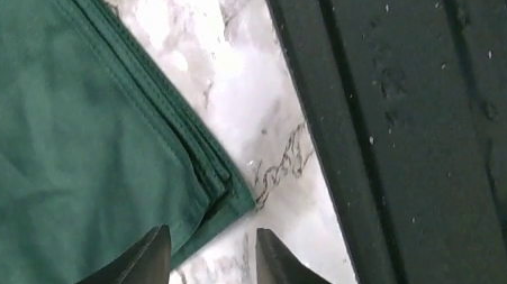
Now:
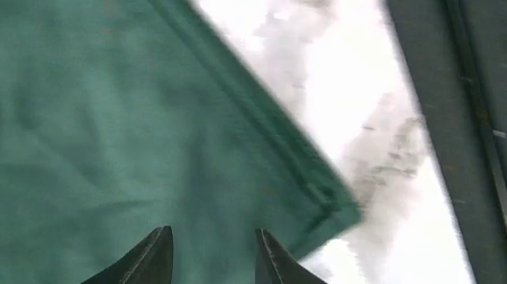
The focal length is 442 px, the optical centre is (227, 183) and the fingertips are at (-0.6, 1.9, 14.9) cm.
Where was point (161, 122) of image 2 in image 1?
[84, 117]
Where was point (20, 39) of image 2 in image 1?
out of view
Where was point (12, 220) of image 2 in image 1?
out of view
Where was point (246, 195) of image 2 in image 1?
[156, 185]
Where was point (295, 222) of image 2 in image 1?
[198, 209]
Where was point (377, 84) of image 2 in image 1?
[271, 93]
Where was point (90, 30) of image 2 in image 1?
[26, 34]
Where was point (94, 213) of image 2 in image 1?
[21, 203]
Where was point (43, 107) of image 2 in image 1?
out of view
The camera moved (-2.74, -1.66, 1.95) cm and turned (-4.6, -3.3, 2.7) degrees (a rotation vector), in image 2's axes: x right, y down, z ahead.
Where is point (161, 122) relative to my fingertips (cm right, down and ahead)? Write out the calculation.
Match in image 1: (84, 117)
Lens distortion: small
Corrected for the turn = (84, 117) rotated by (4.6, 3.3, -2.7) degrees = (106, 88)
Parallax in x = 106 - 161 = -55 px
Pixels from centre = 106 - 227 = -121 px
Depth = (focal length * move right - pixels from centre * move ahead) / parallax = (442 * (-2.74) - (-121) * 1.95) / (-55) = (-1211.08 - (-235.95)) / (-55) = -975.13 / (-55) = 17.7 cm
Right of the camera = (x - centre x) * depth / focal length = (161 - 227) * 17.7 / 442 = -2.6 cm
Down from the camera = (y - centre y) * depth / focal length = (122 - 183) * 17.7 / 442 = -2.4 cm
From the fingertips = (right, down, depth) - fingertips = (-2.6, -2.4, 17.7) - (-0.6, 1.9, 14.9) = (-2.0, -4.3, 2.8) cm
If I closed now, would that point be between the fingertips? no
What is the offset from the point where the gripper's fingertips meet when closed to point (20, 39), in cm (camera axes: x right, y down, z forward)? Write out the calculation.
Match in image 1: out of view, so can't triangulate
Estimated depth: about 18.8 cm
Right of the camera = (x - centre x) * depth / focal length = (20 - 227) * 18.8 / 442 = -8.8 cm
Down from the camera = (y - centre y) * depth / focal length = (39 - 183) * 18.8 / 442 = -6.1 cm
From the fingertips = (right, down, depth) - fingertips = (-8.8, -6.1, 18.8) - (-0.6, 1.9, 14.9) = (-8.2, -8.0, 3.9) cm
If I closed now, would that point be between the fingertips? no
